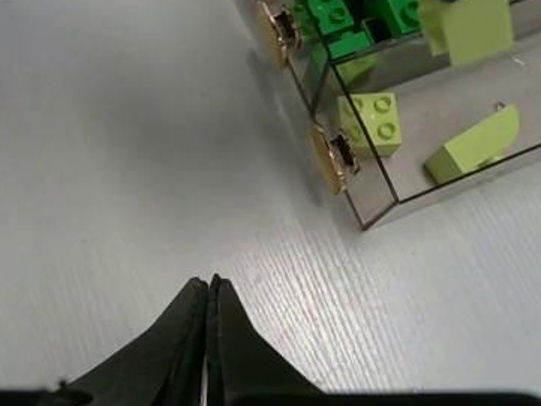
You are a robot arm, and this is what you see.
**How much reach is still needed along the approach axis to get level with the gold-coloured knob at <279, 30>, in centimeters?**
20.7 centimeters.

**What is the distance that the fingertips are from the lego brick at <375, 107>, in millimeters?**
216 millimeters.

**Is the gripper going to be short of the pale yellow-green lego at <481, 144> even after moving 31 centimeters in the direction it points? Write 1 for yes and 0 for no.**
0

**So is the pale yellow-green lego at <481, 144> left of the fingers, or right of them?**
Right.

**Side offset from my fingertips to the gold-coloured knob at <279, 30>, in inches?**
Right by 1.2 inches.

